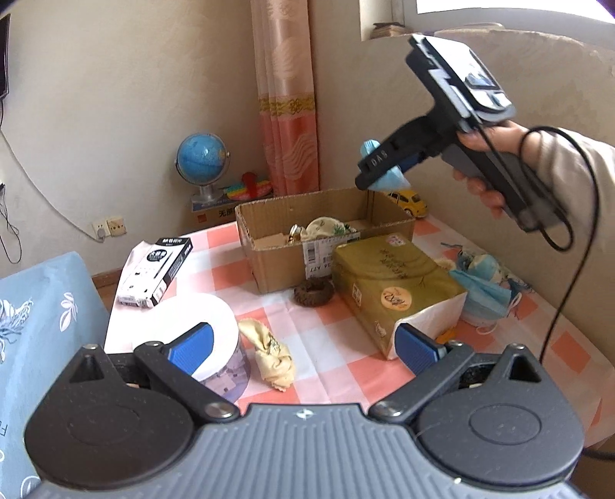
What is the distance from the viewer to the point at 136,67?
0.842 metres

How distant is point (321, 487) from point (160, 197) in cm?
136.5

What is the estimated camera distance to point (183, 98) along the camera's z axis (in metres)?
1.005

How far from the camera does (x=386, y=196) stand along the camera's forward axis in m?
0.435

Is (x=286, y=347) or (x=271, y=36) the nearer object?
(x=286, y=347)

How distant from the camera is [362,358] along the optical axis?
27.4cm

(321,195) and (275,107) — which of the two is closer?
(321,195)

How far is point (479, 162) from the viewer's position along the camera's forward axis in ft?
0.631

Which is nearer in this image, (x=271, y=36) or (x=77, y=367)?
(x=77, y=367)

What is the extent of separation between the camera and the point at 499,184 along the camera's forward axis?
7.45 inches

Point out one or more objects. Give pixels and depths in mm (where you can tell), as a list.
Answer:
- brown ring (313, 292)
- white-lidded jar (196, 318)
- cream pouch (324, 227): 443 mm
- crumpled beige cloth (274, 359): 253 mm
- black-and-white carton (157, 265): 400 mm
- gold tissue pack (388, 283): 274 mm

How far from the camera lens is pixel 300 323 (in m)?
0.322

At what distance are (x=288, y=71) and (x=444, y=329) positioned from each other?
0.832 metres

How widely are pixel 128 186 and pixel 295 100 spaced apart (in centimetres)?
83.8

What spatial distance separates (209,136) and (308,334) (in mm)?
977

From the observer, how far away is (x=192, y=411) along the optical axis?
2.38 inches

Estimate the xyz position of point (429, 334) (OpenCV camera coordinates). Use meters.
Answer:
(0.128, 0.078, 0.267)

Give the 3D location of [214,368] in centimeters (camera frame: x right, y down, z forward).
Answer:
(-7.0, 8.6, 20.6)
